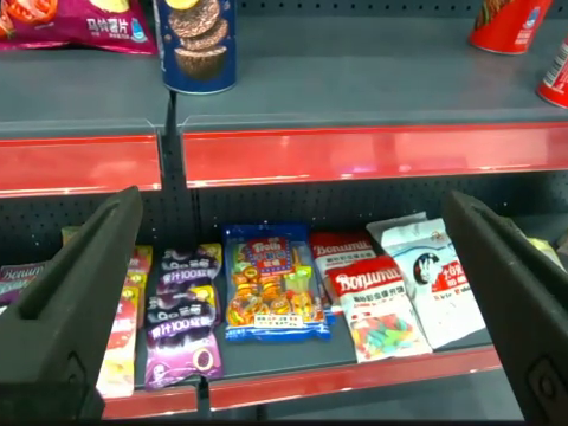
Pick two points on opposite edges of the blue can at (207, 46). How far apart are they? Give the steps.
Actual span ≈ 6.1 cm
Endpoints: (159, 46), (234, 46)
Span in the image = 234 − 159 = 75 px
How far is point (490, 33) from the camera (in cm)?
43.3
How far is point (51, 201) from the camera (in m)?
0.652
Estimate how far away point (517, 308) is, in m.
0.090
